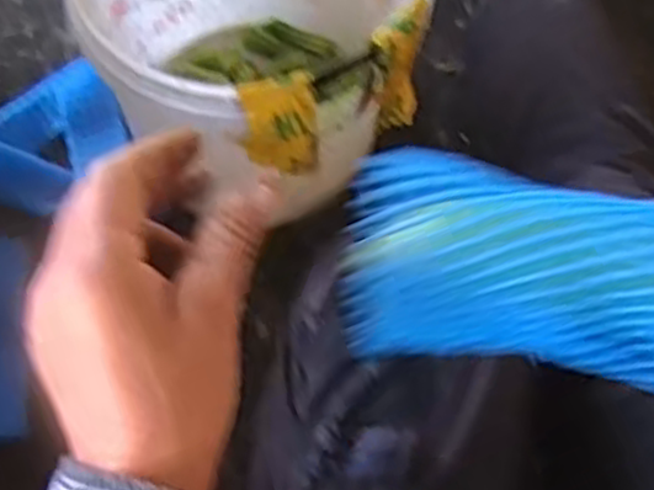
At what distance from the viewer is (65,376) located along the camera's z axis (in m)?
0.34

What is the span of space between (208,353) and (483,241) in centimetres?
13.4

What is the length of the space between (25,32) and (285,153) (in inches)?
16.09

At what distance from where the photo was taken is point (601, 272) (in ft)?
1.24

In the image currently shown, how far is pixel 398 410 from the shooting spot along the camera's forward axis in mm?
470

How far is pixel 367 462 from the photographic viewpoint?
0.46m

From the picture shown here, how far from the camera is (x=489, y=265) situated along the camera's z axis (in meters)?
0.39

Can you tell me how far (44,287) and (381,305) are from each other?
14.9cm

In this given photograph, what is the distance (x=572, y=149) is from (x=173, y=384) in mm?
396

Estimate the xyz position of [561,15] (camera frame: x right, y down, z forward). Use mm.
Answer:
(183, -181, 705)

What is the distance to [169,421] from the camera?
12.57 inches

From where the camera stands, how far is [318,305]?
521mm

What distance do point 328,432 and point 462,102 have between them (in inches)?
18.58

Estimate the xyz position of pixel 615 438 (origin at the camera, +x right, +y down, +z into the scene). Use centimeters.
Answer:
(15.9, 10.7, 51.7)

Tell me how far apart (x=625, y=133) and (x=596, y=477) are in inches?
9.50

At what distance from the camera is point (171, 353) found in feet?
1.05

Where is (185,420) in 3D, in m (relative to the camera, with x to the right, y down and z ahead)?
(-0.051, 0.063, 0.324)

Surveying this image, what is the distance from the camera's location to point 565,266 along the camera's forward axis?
38.4 centimetres
